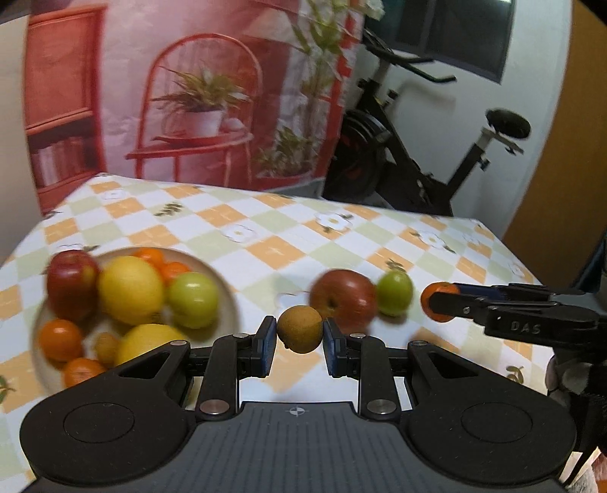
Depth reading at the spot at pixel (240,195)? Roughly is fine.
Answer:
Roughly 462 mm from the viewpoint.
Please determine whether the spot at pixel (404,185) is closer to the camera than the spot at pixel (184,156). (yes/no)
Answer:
No.
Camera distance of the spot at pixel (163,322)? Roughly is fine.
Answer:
It's 227 mm away.
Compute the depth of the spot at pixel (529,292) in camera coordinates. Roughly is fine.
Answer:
It's 186 mm away.
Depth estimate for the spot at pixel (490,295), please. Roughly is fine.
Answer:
Looks like 214 mm.
